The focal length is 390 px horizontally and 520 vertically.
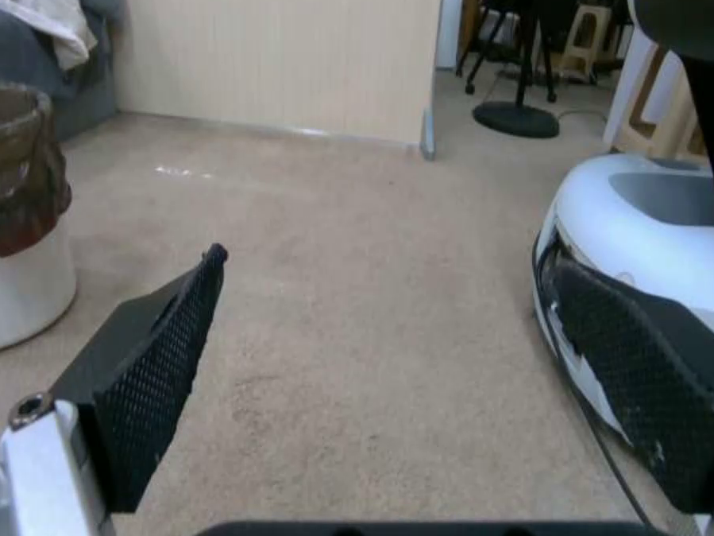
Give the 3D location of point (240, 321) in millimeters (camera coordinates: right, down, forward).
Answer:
(-193, 67, 643)

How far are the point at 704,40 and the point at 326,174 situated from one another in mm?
861

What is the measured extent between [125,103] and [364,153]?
910 millimetres

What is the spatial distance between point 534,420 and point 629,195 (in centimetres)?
30.4

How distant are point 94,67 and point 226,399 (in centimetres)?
118.3

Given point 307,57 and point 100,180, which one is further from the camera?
point 307,57

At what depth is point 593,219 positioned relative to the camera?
53.9 centimetres

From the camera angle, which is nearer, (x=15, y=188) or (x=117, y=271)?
(x=15, y=188)

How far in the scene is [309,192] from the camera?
1055 millimetres

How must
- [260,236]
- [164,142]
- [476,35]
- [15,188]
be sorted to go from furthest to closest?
[476,35] > [164,142] > [260,236] > [15,188]

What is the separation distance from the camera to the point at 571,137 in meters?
1.67

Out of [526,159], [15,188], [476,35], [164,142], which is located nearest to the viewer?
[15,188]

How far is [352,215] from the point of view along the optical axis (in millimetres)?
965

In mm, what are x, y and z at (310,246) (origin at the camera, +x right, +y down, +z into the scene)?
(-102, -33, 843)

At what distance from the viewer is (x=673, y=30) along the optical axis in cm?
46.4

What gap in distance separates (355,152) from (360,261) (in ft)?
1.86

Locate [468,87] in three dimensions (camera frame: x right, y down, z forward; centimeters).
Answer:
(60.7, -74.1, 212.6)

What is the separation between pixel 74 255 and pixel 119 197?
225mm

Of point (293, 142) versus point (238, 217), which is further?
point (293, 142)

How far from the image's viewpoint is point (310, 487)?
0.43 meters

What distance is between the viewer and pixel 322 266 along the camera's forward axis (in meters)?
0.79

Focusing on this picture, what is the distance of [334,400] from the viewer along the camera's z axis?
530mm

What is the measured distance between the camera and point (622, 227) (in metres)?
0.50
